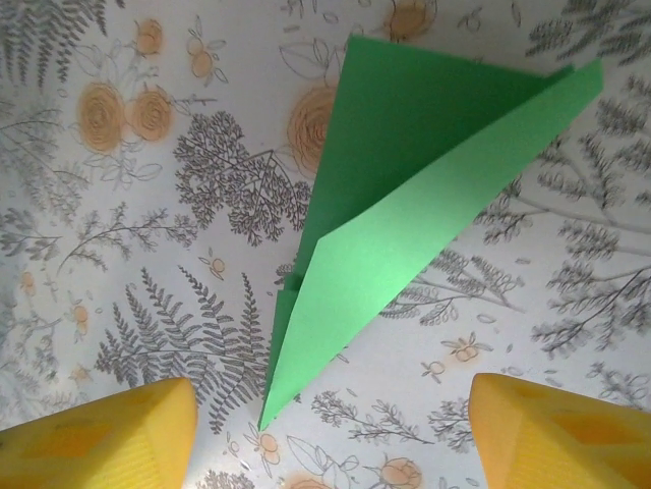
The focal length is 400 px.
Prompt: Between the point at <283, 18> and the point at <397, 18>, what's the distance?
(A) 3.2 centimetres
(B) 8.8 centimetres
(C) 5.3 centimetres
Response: C

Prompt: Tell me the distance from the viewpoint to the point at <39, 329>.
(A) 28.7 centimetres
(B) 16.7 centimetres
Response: A

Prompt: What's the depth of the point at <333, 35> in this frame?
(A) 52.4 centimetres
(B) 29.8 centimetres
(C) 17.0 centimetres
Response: C

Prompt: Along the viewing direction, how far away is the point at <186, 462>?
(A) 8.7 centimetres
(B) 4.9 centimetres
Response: A

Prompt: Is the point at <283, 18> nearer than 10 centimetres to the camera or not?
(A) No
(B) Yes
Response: A

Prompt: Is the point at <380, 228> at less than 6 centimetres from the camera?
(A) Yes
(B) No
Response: B

